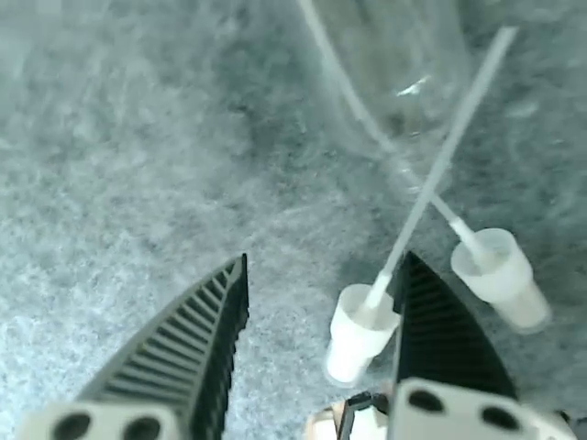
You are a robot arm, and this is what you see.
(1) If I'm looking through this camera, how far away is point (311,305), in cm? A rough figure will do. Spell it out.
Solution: seventeen centimetres
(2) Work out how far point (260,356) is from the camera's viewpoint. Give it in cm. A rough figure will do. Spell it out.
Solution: eighteen centimetres
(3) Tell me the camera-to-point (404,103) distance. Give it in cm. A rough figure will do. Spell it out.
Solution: fourteen centimetres
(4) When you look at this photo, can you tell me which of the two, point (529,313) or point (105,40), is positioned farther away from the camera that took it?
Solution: point (529,313)
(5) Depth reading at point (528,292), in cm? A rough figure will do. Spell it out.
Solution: fifteen centimetres
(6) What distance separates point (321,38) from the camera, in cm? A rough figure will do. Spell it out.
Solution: thirteen centimetres
